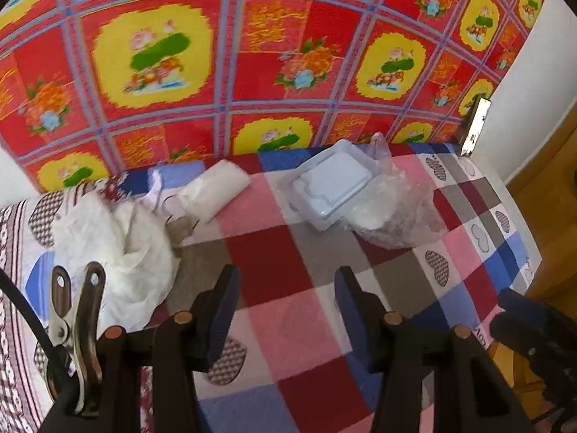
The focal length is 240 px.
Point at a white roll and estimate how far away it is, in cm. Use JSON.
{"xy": [210, 192], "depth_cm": 26.2}
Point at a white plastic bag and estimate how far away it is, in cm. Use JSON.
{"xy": [394, 214], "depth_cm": 28.2}
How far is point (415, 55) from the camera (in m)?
0.252
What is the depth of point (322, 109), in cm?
30.4
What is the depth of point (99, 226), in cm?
17.4
